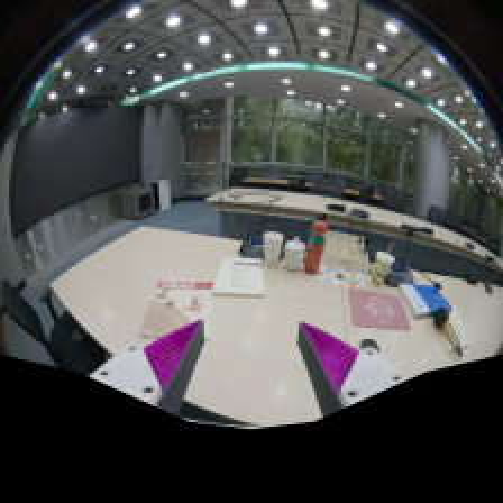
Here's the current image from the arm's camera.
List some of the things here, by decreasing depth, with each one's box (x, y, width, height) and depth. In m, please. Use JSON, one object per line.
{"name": "black chair", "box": [229, 168, 18, 21], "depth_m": 4.566}
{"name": "black chair", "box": [263, 166, 20, 14], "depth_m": 4.431}
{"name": "black chair", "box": [379, 191, 27, 22], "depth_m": 3.092}
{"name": "black chair", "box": [287, 180, 18, 13], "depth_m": 2.827}
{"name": "black chair", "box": [357, 186, 18, 18], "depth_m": 2.714}
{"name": "black chair", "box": [312, 180, 32, 18], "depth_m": 2.684}
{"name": "sticker sheet", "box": [319, 265, 47, 25], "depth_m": 0.811}
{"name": "white paper cup", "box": [263, 231, 20, 36], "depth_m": 0.796}
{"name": "white booklet", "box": [213, 258, 52, 38], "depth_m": 0.769}
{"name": "red bottle", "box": [305, 220, 23, 54], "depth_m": 0.731}
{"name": "white paper cup", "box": [373, 252, 22, 33], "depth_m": 0.672}
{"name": "red paper", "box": [348, 290, 63, 40], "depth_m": 0.605}
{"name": "red and white magazine", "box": [141, 281, 72, 58], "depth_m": 0.605}

